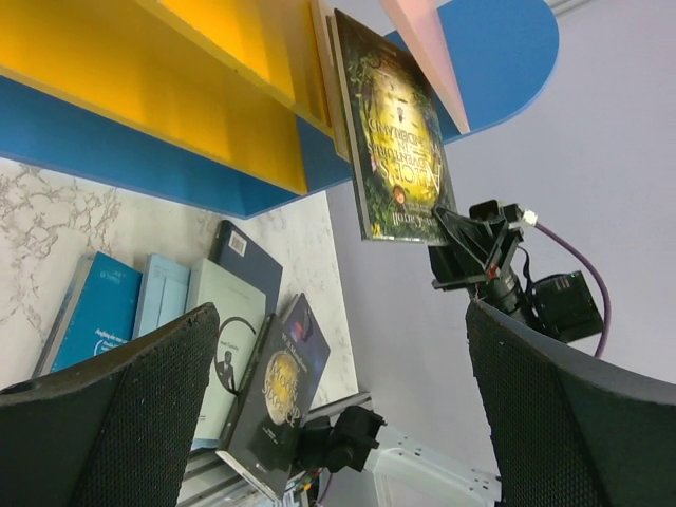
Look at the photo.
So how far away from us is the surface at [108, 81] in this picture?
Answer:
38.3 cm
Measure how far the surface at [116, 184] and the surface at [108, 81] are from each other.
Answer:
16.9 cm
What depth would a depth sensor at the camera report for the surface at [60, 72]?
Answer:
34.4 cm
